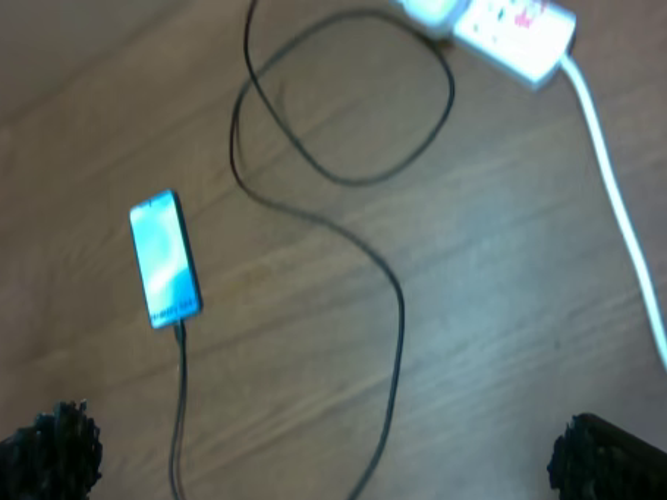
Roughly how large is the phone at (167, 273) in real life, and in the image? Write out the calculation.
Real span ≈ 15.7 cm
Endpoints: (150, 200), (178, 320)
Apparent span = sqrt((178 - 150)^2 + (320 - 200)^2) = 123 px
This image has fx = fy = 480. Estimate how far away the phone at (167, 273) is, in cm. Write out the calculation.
Depth = focal length * real span / apparent span = 480 * 15.7 / 123 = 61.3 cm
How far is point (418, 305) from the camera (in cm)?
46.7
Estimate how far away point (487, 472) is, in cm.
42.6
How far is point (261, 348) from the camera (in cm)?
52.5
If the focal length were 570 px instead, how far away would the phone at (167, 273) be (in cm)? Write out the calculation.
Depth = focal length * real span / apparent span = 570 * 15.7 / 123 = 72.8 cm
